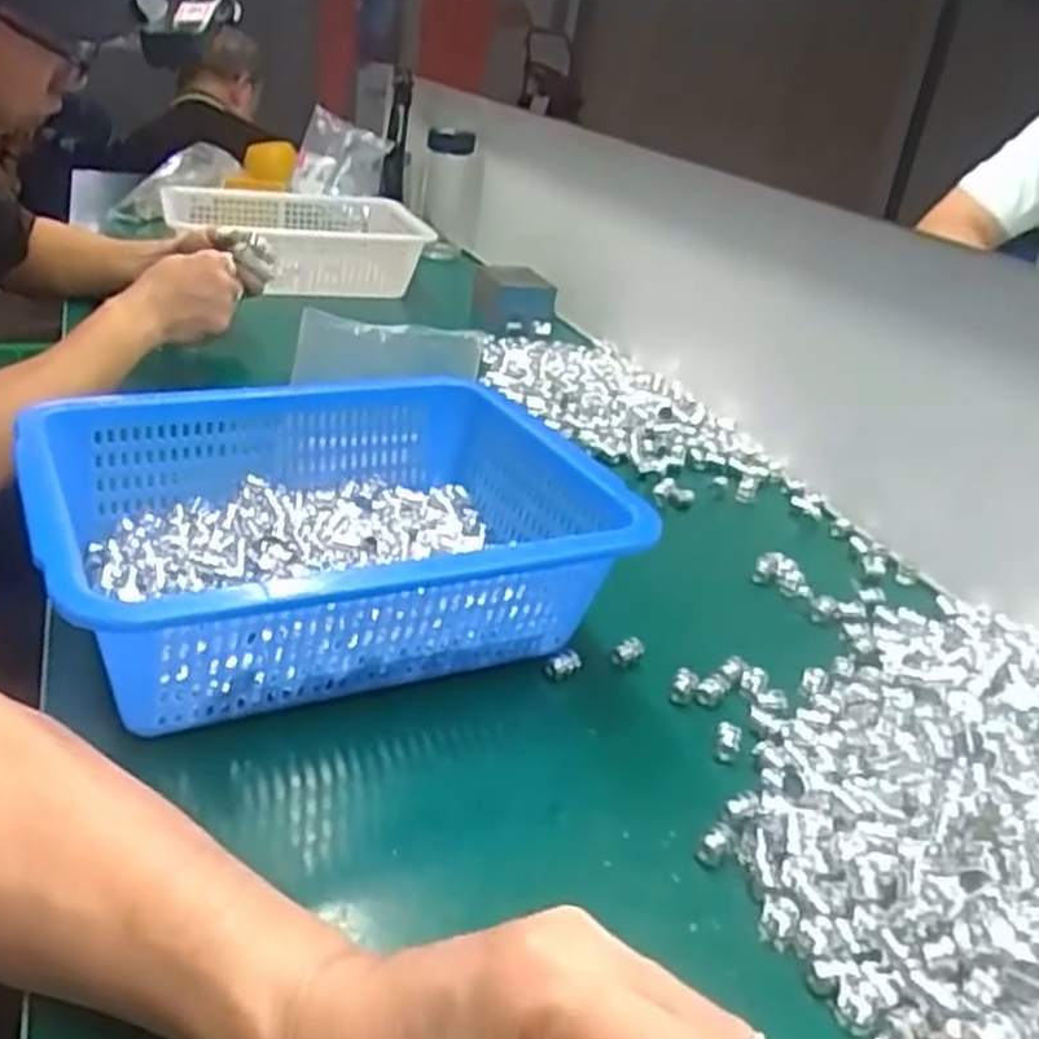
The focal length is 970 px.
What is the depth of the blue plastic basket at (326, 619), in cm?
54.1
